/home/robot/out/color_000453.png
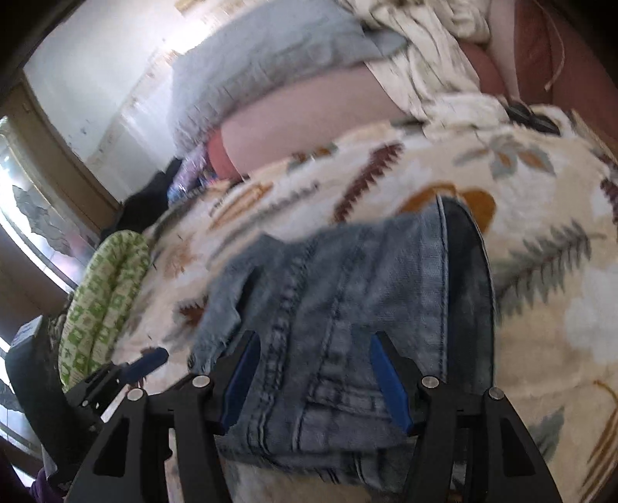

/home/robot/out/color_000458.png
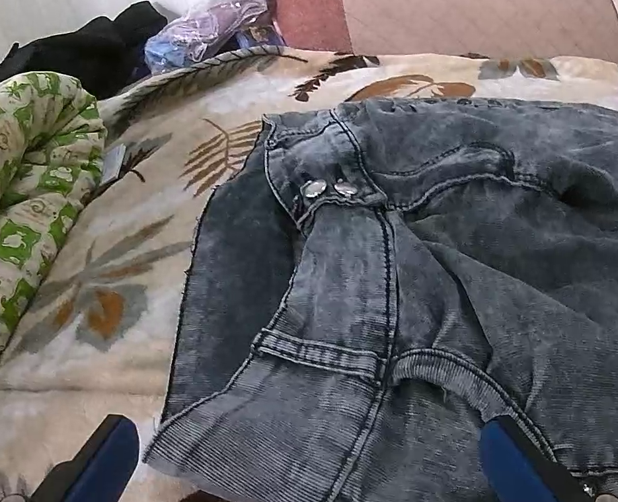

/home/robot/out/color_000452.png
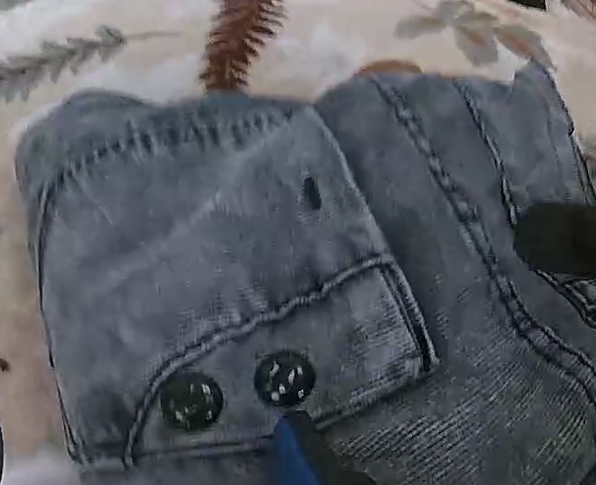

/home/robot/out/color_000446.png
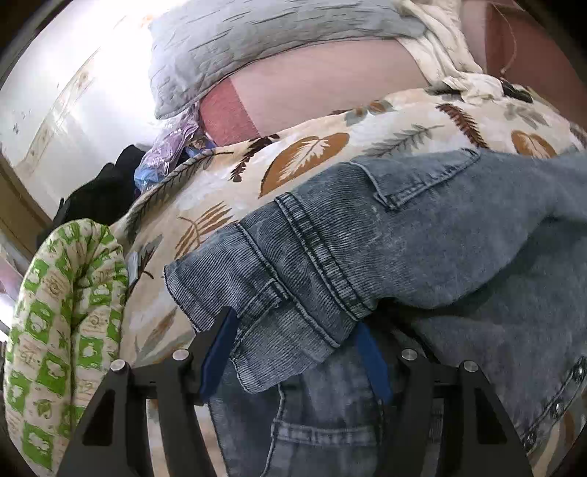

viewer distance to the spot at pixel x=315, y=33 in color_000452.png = 40.7 centimetres.
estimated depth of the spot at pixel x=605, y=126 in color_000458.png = 30.9 centimetres.
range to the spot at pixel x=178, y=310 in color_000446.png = 21.1 centimetres.
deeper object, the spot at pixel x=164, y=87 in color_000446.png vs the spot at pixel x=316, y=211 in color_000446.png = The spot at pixel x=164, y=87 in color_000446.png.
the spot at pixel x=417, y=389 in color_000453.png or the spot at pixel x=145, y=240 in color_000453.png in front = The spot at pixel x=417, y=389 in color_000453.png.
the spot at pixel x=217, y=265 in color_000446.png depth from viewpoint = 12.7 centimetres.
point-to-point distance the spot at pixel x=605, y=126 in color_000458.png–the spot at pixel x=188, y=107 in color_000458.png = 46.4 centimetres.
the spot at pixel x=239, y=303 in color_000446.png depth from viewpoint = 11.9 centimetres.
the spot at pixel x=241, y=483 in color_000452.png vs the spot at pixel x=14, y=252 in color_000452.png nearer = The spot at pixel x=241, y=483 in color_000452.png.
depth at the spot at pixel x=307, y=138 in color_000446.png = 35.7 centimetres.
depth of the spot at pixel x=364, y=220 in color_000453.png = 27.6 centimetres.
